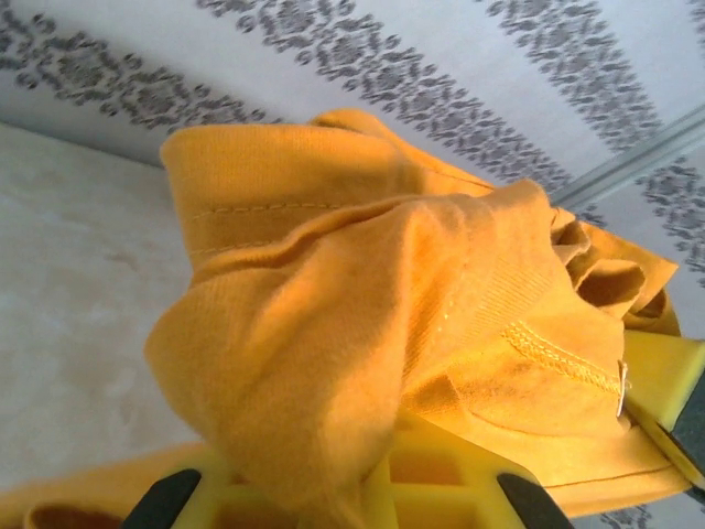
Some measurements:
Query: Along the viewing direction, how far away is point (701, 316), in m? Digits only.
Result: 0.602
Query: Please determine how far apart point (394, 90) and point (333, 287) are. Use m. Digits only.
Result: 0.421
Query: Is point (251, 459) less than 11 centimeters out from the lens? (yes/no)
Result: yes
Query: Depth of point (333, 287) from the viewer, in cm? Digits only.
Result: 7.4
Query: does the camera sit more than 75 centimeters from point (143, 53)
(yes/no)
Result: no
